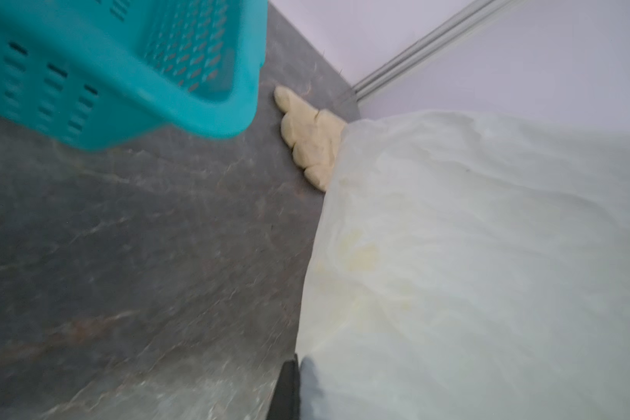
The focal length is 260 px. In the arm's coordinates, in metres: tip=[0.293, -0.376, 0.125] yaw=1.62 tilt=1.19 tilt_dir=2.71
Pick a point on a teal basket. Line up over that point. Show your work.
Teal basket: at (94, 71)
Spot straight below the gripper: (153, 380)
Error right in the image: about -0.084 m
Error up in the image: about 0.070 m
Image right, in the arm's axes = (cos(yaw), sin(yaw)) = (cos(1.62), sin(1.62)) = (-0.049, 0.999)
Image up, in the arm's axes = (-sin(yaw), cos(yaw)) = (-0.999, -0.049)
Move = error right * image right + error up * image up = -0.084 * (-0.049, 0.999) + 0.070 * (-0.999, -0.049) = (-0.066, -0.087) m
Target = tip + move = (0.293, -0.376) + (-0.066, -0.087) = (0.227, -0.463) m
Distance to move = sqrt((-0.066)^2 + (-0.087)^2) = 0.109 m
Lined up before the move (within 0.02 m)? 0.109 >= 0.02, so no
